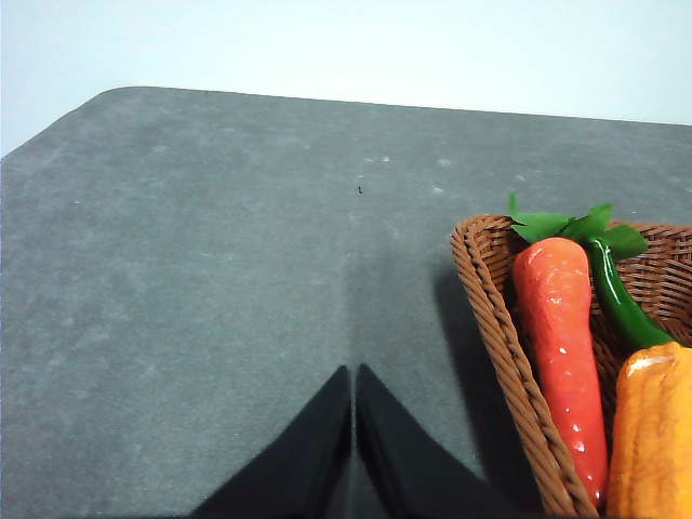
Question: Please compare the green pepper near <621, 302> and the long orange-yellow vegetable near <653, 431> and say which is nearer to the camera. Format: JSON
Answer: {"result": "long orange-yellow vegetable"}

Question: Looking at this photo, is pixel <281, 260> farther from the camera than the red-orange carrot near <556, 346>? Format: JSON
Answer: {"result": true}

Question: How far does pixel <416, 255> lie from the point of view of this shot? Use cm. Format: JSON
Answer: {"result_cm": 39}

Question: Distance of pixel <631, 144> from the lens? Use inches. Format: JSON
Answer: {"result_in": 26}

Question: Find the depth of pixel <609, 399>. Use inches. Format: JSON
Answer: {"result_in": 10}

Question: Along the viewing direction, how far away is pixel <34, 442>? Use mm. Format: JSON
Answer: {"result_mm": 232}

